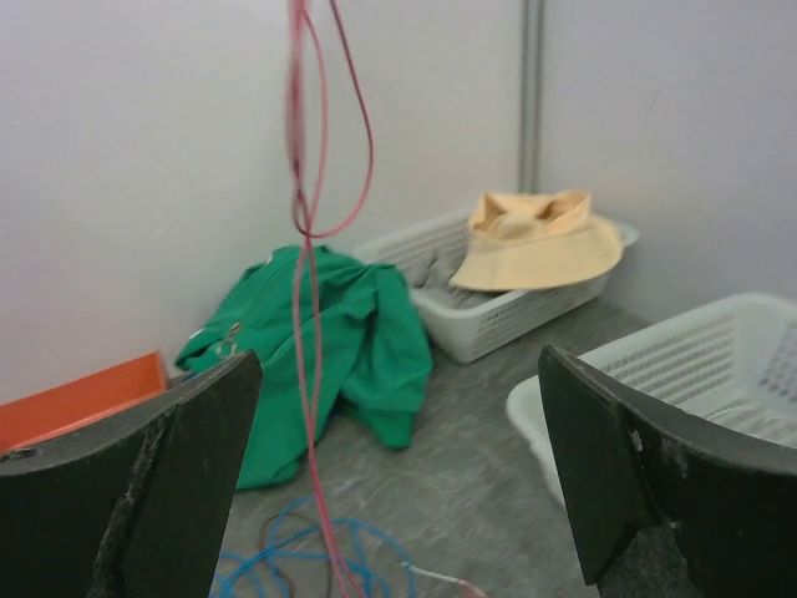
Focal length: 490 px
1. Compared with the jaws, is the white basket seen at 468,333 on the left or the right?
right
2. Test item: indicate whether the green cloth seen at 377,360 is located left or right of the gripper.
left
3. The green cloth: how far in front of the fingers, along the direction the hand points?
22.1cm
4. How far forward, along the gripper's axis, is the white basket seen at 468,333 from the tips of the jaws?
25.8cm
